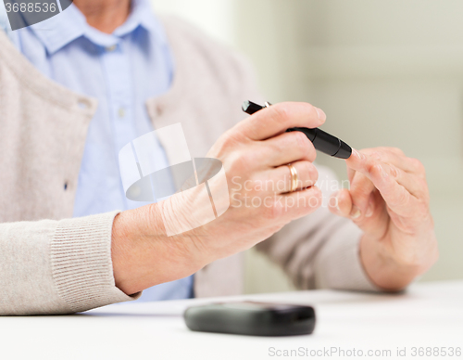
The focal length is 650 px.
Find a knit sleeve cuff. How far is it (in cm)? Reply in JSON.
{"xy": [85, 263], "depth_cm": 52.7}
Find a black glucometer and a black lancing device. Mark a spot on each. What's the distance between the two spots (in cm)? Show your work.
Black glucometer: pixel (251, 318), depth ≈ 45.0 cm
Black lancing device: pixel (312, 135), depth ≈ 52.6 cm
Offset in the image plane ≈ 14.2 cm
Depth offset = 52.6 − 45.0 = 7.6 cm
Straight-line distance = √(offset in the image plane² + depth offset²) = √(14.2² + 7.6²) = 16.1 cm
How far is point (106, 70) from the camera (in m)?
0.695
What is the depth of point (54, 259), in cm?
52.3
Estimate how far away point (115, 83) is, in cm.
69.9
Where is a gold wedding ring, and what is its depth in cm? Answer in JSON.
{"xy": [294, 177], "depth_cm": 52.5}
